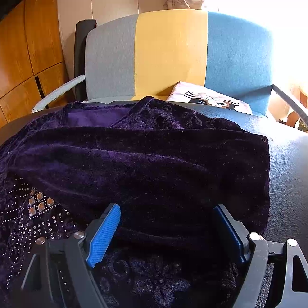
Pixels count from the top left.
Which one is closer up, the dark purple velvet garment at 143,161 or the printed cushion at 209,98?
dark purple velvet garment
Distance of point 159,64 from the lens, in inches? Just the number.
27.1
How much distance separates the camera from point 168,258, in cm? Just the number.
9.3
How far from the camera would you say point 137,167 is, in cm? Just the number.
13.5
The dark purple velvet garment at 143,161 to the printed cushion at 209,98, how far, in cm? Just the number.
58.4
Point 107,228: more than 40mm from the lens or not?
yes
